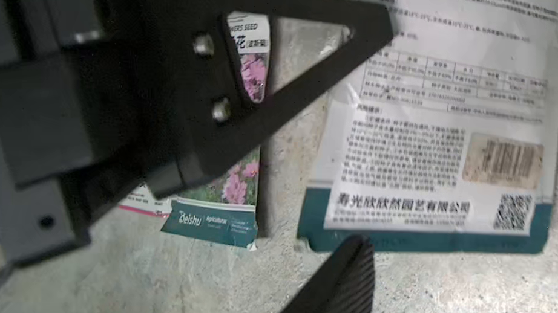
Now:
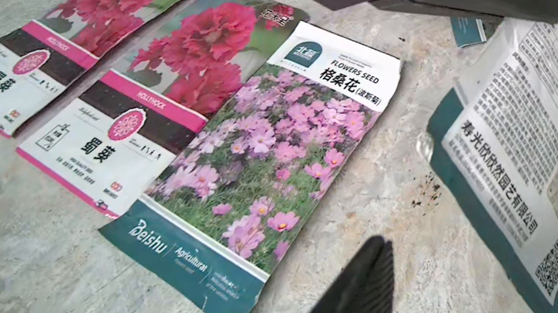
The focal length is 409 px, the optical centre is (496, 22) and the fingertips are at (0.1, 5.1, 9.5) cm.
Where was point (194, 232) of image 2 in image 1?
[207, 204]
